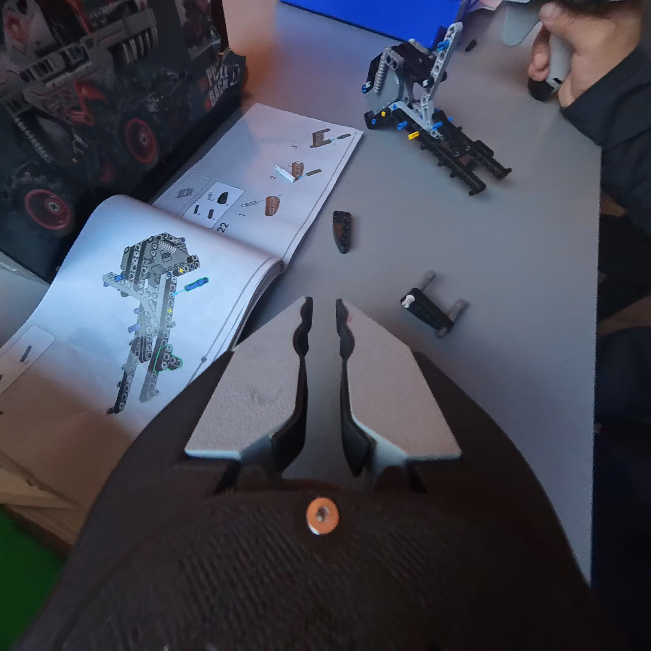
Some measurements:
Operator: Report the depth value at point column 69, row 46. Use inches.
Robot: I'd say 5.9in.
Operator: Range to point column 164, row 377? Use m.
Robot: Somewhere near 0.162m.
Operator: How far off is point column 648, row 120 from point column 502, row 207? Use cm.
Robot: My estimate is 20.5cm.
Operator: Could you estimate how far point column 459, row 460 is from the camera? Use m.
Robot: 0.063m or so.
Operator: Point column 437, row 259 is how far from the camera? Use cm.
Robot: About 22.7cm from the camera.
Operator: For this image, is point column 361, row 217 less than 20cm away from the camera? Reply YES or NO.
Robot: NO
